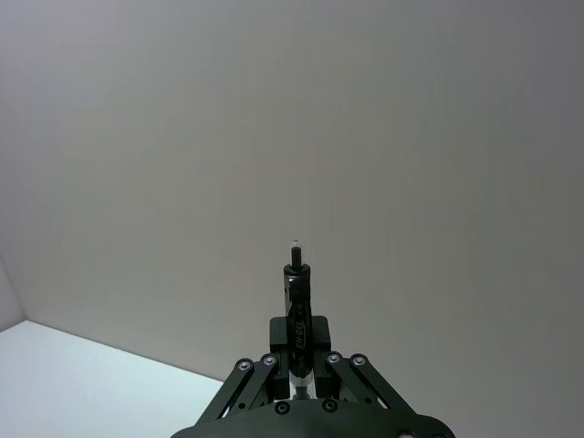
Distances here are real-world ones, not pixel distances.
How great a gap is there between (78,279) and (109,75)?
35.7 cm

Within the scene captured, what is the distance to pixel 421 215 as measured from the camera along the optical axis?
0.963 feet

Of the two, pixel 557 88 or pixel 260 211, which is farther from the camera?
pixel 260 211

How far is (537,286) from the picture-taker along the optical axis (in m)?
0.266

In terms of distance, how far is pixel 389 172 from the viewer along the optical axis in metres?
0.296

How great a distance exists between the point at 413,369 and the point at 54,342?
622 millimetres

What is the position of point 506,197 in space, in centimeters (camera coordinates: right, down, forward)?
(15.7, -1.6, 25.9)

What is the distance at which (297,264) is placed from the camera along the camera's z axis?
0.157 m

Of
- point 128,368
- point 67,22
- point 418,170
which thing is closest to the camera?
point 418,170

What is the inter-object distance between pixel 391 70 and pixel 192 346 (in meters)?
0.430

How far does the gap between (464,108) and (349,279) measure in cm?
17.7

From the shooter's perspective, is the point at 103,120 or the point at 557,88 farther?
the point at 103,120

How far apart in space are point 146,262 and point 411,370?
360 millimetres

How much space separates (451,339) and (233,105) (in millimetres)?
297

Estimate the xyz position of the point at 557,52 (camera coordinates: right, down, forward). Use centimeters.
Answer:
(16.7, -10.4, 22.2)

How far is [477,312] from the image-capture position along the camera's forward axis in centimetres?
29.4

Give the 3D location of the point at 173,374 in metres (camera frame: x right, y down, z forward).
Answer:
(-0.168, 0.225, 0.518)

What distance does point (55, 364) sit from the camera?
580 mm

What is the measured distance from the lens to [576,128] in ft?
0.747

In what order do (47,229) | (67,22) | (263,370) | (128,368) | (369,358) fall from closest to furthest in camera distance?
1. (263,370)
2. (369,358)
3. (67,22)
4. (128,368)
5. (47,229)

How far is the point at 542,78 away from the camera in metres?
0.229

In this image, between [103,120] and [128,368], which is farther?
[128,368]

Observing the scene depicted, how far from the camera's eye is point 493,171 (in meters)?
0.258
